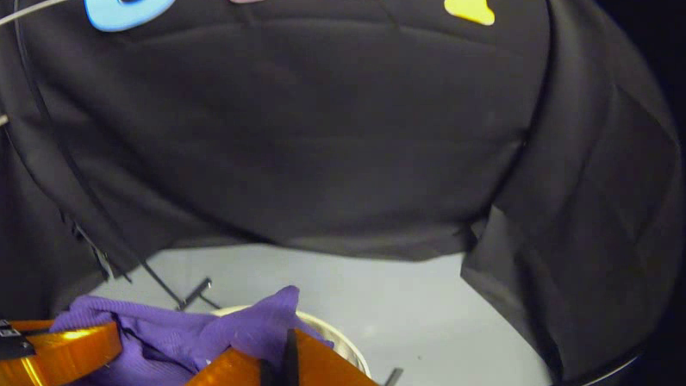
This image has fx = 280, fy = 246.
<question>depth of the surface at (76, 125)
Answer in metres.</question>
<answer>0.524 m</answer>
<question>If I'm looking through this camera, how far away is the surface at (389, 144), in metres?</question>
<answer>0.736 m</answer>
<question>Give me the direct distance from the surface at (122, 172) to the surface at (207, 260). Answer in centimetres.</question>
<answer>56.0 cm</answer>
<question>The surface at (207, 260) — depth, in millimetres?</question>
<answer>1045 mm</answer>
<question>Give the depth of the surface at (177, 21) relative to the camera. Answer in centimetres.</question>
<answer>42.2 cm</answer>
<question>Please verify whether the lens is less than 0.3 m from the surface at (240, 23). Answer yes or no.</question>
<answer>no</answer>
